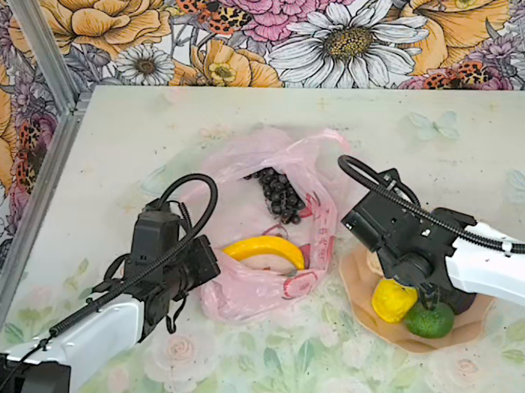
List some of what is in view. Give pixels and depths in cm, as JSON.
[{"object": "dark fake grapes", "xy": [285, 202], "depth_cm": 102.0}]
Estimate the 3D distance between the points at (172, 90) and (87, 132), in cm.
20.8
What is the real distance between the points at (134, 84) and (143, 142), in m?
0.172
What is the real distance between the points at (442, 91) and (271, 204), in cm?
51.5
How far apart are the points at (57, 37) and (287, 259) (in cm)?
67.6
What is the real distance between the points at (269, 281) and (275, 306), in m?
0.061
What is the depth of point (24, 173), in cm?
110.4
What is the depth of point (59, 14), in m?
1.113
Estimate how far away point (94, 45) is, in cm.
117.7
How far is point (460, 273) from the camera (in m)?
0.580
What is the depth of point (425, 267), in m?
0.601
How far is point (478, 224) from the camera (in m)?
0.602
